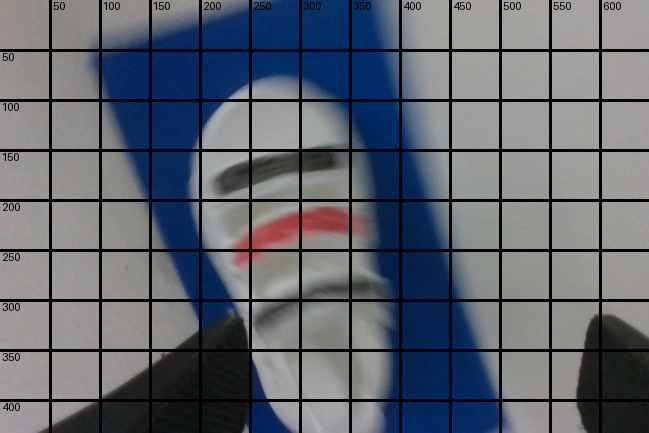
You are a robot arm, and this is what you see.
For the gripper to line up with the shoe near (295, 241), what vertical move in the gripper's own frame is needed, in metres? up by 0.012
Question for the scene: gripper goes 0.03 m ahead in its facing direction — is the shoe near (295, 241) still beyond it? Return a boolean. True
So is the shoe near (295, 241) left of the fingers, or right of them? left
